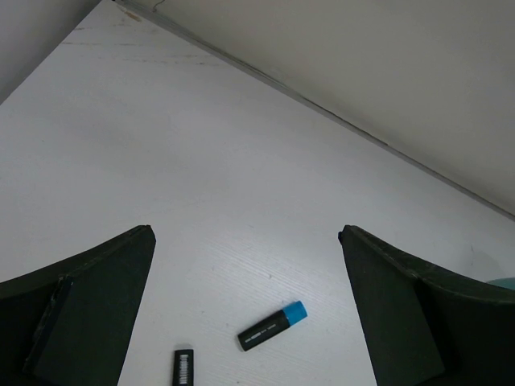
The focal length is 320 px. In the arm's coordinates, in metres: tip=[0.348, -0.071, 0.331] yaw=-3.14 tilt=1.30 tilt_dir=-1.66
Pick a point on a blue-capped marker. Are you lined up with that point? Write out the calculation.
Blue-capped marker: at (294, 313)
Going straight down, the gripper lands at: (181, 294)
Gap right in the picture ≈ 0.159 m
Gap up in the picture ≈ -0.023 m
Picture right, in the arm's axes = (cos(yaw), sin(yaw)) = (cos(-3.14), sin(-3.14)) = (-1.000, -0.002)
Picture up, in the arm's axes = (-sin(yaw), cos(yaw)) = (0.002, -1.000)
Move = gap right × picture right + gap up × picture up = 0.159 × (-1.000, -0.002) + (-0.023) × (0.002, -1.000) = (-0.159, 0.023) m
Target = tip + move = (0.348, -0.071) + (-0.159, 0.023) = (0.189, -0.048) m
Distance to move = √((-0.159)² + 0.023²) = 0.161 m
Lined up (within 0.02 m)? 0.161 ≥ 0.02, so no
